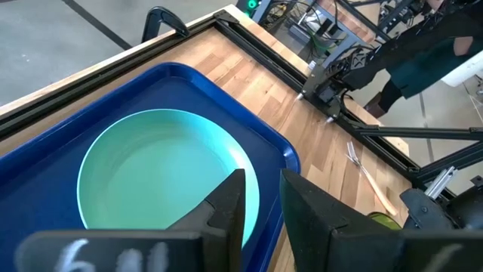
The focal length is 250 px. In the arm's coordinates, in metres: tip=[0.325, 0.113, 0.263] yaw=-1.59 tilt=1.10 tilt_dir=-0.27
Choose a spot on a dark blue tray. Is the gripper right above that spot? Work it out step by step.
Dark blue tray: at (39, 167)
Spot straight below the gripper: below the picture
Error right in the picture ≈ -0.174 m
Error up in the picture ≈ 0.114 m
Picture right, in the arm's axes = (cos(yaw), sin(yaw)) = (cos(-1.59), sin(-1.59)) = (-0.019, -1.000)
Picture up, in the arm's axes = (-sin(yaw), cos(yaw)) = (1.000, -0.019)
Move = error right · picture right + error up · picture up = -0.174 · (-0.019, -1.000) + 0.114 · (1.000, -0.019) = (0.117, 0.172) m
Target = tip + move = (0.325, 0.113) + (0.117, 0.172) = (0.442, 0.285) m
Distance to move = √(0.117² + 0.172²) = 0.208 m
Lined up (within 0.02 m)? 0.208 ≥ 0.02, so no
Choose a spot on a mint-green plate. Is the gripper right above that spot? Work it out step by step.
Mint-green plate: at (164, 155)
Spot straight below the gripper: below the picture
Error right in the picture ≈ -0.027 m
Error up in the picture ≈ 0.174 m
Picture right, in the arm's axes = (cos(yaw), sin(yaw)) = (cos(-1.59), sin(-1.59)) = (-0.019, -1.000)
Picture up, in the arm's axes = (-sin(yaw), cos(yaw)) = (1.000, -0.019)
Move = error right · picture right + error up · picture up = -0.027 · (-0.019, -1.000) + 0.174 · (1.000, -0.019) = (0.175, 0.024) m
Target = tip + move = (0.325, 0.113) + (0.175, 0.024) = (0.500, 0.137) m
Distance to move = √(0.175² + 0.024²) = 0.177 m
Lined up (within 0.02 m)? 0.177 ≥ 0.02, so no
